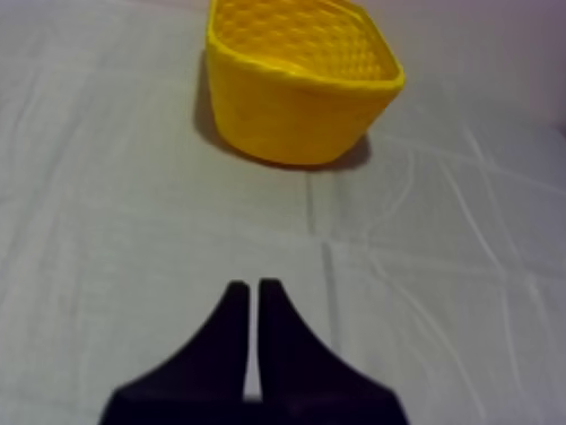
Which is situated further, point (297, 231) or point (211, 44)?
point (297, 231)

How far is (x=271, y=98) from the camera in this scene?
32.9cm

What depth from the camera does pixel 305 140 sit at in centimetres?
36.7

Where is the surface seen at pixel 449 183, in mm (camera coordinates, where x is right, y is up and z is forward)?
(184, 32, 462)

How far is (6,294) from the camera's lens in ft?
0.791

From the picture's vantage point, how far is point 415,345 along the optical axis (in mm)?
311

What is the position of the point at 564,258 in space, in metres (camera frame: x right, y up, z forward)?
(0.336, -0.054, 0.444)

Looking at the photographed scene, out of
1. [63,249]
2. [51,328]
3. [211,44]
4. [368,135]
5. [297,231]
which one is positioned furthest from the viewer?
[368,135]

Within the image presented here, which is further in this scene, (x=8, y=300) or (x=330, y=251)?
(x=330, y=251)

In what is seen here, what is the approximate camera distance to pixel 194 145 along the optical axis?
0.384 metres

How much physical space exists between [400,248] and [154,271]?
0.209 m

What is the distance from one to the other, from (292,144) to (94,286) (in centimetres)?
19.8

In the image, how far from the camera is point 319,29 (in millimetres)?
487

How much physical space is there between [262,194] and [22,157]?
0.208 metres

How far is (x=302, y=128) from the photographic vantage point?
353 millimetres

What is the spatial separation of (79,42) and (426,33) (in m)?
0.490

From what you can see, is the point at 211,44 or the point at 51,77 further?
the point at 51,77

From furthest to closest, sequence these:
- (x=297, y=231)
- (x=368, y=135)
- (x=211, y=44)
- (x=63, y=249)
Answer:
1. (x=368, y=135)
2. (x=297, y=231)
3. (x=211, y=44)
4. (x=63, y=249)

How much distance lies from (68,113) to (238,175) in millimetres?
172

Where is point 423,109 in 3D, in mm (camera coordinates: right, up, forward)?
(189, 139, 560)

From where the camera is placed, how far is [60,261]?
0.271 metres

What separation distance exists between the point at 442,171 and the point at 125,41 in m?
0.399

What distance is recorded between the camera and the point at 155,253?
30.0 cm
